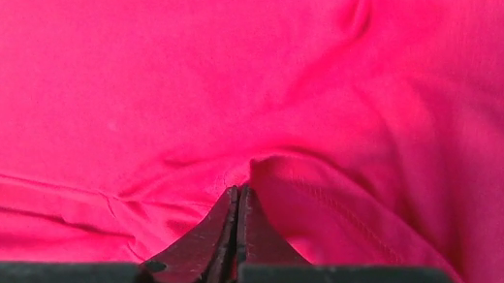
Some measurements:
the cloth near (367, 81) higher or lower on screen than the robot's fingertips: higher
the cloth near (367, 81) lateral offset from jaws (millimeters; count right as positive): 47
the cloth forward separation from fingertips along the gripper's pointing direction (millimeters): 29
